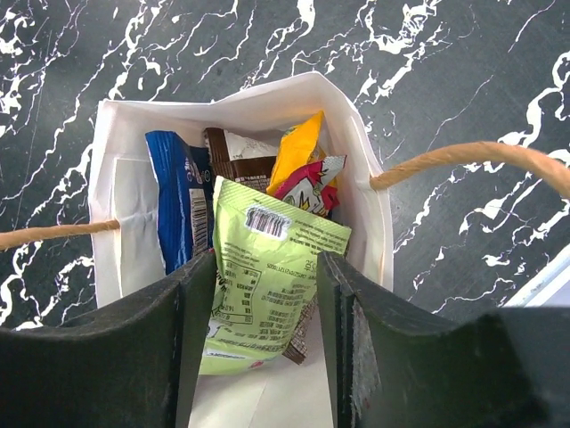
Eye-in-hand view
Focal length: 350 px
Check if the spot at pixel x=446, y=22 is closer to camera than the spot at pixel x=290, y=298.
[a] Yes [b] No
b
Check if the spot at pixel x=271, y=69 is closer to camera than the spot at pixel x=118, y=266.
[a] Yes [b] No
b
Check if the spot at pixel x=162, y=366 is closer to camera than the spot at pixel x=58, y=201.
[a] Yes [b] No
a
